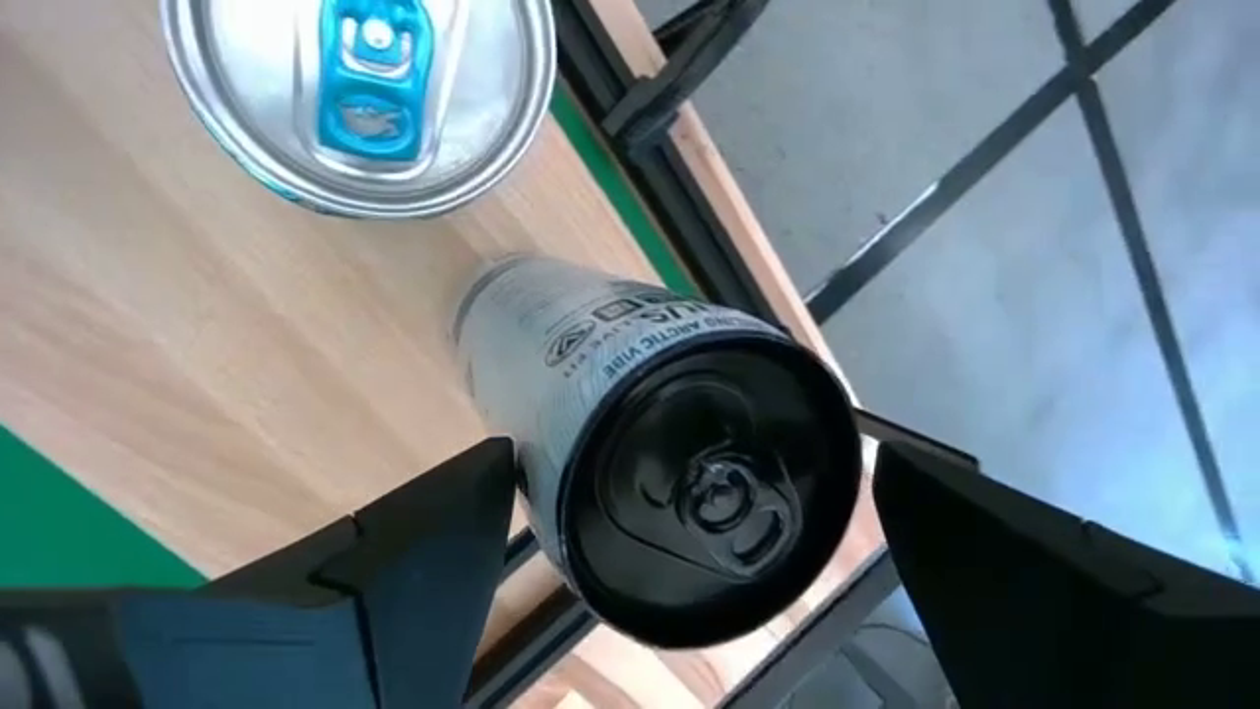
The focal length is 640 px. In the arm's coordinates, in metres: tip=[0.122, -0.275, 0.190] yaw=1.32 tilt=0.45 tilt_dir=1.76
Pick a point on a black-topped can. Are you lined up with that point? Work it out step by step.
Black-topped can: at (676, 414)
Going straight down, the gripper lands at: (698, 466)
Error right in the picture ≈ -0.007 m
Error up in the picture ≈ 0.012 m
Picture right, in the arm's axes = (cos(yaw), sin(yaw)) = (cos(1.32), sin(1.32)) = (0.248, 0.969)
Picture up, in the arm's axes = (-sin(yaw), cos(yaw)) = (-0.969, 0.248)
Move = error right × picture right + error up × picture up = -0.007 × (0.248, 0.969) + 0.012 × (-0.969, 0.248) = (-0.013, -0.004) m
Goal = tip + move = (0.122, -0.275) + (-0.013, -0.004) = (0.109, -0.279) m
Length of the move = √((-0.013)² + (-0.004)²) = 0.014 m
Lined up (within 0.02 m)? 0.014 < 0.02, so yes
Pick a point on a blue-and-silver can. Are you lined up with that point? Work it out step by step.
Blue-and-silver can: at (369, 99)
Going straight down, the gripper lands at: (698, 466)
Error right in the picture ≈ -0.047 m
Error up in the picture ≈ 0.074 m
Picture right, in the arm's axes = (cos(yaw), sin(yaw)) = (cos(1.32), sin(1.32)) = (0.248, 0.969)
Picture up, in the arm's axes = (-sin(yaw), cos(yaw)) = (-0.969, 0.248)
Move = error right × picture right + error up × picture up = -0.047 × (0.248, 0.969) + 0.074 × (-0.969, 0.248) = (-0.083, -0.027) m
Goal = tip + move = (0.122, -0.275) + (-0.083, -0.027) = (0.039, -0.302) m
Length of the move = √((-0.083)² + (-0.027)²) = 0.087 m
Lined up (within 0.02 m)? 0.087 ≥ 0.02, so no
